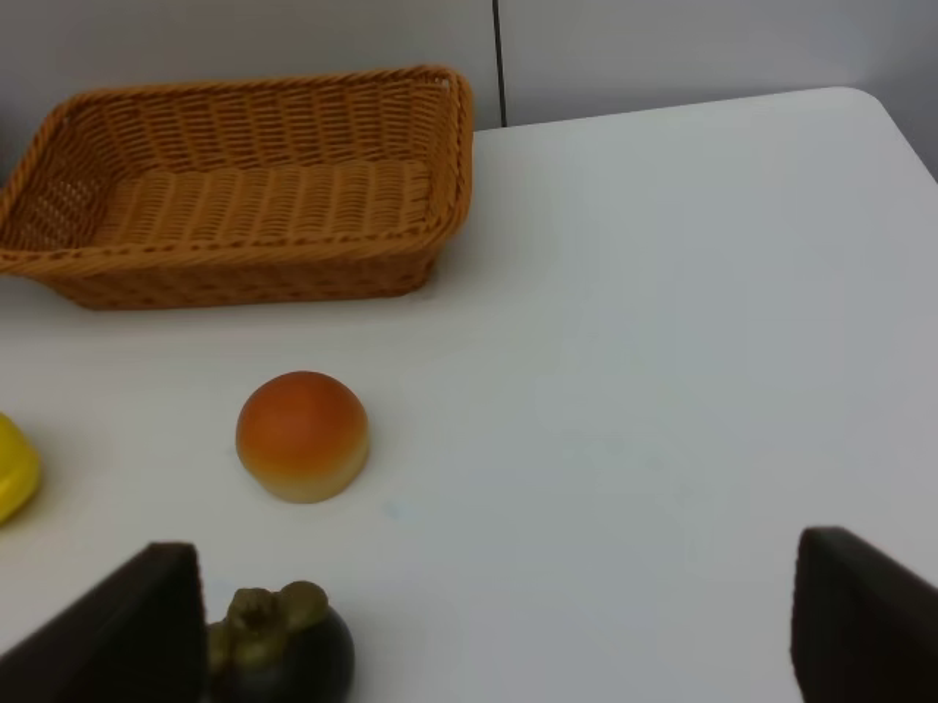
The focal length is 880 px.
the mangosteen near [280, 649] lateral position vs fingertips:
Left: 7.6 centimetres
the mangosteen near [280, 649] along-axis distance ahead of gripper:
17.6 centimetres
tool-frame up/down offset to the mangosteen near [280, 649]:
Down: 16.1 centimetres
